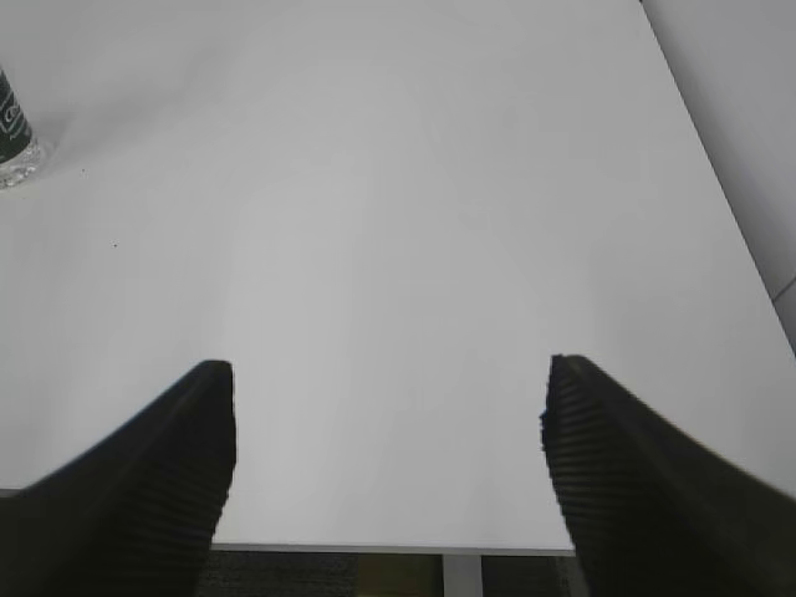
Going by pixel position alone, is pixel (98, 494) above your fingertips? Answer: No.
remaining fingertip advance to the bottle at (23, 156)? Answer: Roughly 34.3 cm ahead of the tips.
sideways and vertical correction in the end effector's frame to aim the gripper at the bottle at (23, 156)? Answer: It's 25.9 cm left and 3.1 cm down in the gripper's frame.
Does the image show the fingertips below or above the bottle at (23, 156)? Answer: In the image, the fingertips are below the bottle at (23, 156).
